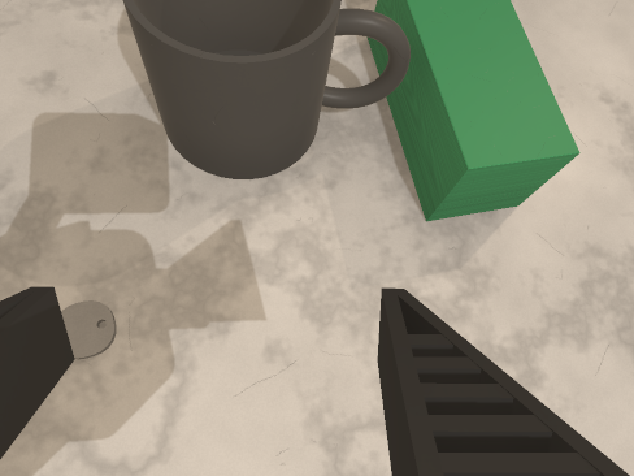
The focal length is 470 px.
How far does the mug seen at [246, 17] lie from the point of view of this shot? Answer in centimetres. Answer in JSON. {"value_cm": 24.5}
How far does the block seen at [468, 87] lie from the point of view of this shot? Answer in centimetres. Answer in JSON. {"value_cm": 20.9}
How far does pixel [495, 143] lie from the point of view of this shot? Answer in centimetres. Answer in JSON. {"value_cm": 19.9}
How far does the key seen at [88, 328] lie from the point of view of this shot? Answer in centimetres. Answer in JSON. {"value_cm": 20.2}
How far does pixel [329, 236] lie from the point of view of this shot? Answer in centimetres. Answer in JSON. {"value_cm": 23.4}
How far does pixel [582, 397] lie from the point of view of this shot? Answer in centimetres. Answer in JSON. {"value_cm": 21.7}
